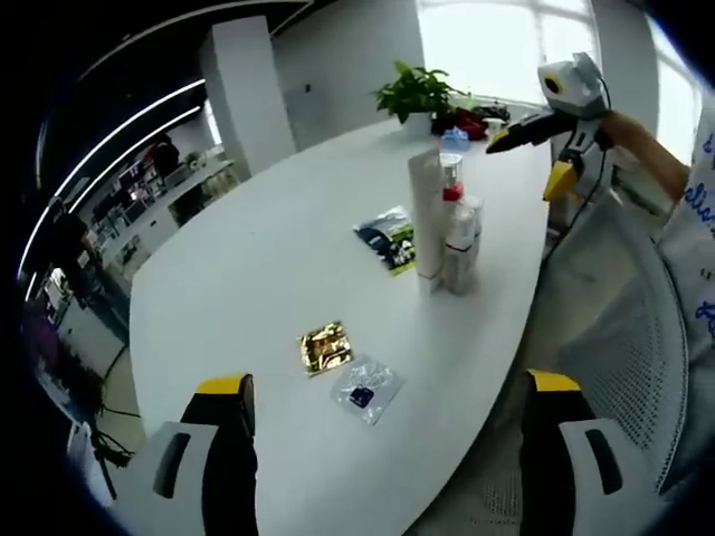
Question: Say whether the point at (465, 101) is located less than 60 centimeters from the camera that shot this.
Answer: nope

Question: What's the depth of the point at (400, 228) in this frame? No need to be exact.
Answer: 43 centimeters

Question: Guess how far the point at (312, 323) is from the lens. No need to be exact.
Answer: 31 centimeters

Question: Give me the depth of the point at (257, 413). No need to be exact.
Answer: 22 centimeters

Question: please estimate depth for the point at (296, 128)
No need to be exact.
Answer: 279 centimeters

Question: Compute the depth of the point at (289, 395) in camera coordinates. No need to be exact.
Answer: 24 centimeters

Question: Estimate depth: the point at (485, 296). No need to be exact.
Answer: 30 centimeters

